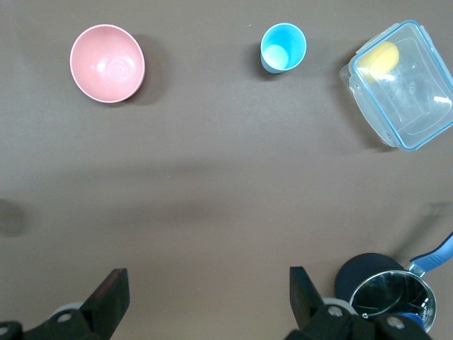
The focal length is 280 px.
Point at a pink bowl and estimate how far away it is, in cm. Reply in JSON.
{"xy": [106, 60], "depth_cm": 52.5}
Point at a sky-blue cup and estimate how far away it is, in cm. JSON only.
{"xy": [284, 42], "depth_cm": 51.3}
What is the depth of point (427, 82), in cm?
47.9
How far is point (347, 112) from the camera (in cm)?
55.1
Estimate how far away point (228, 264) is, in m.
0.604
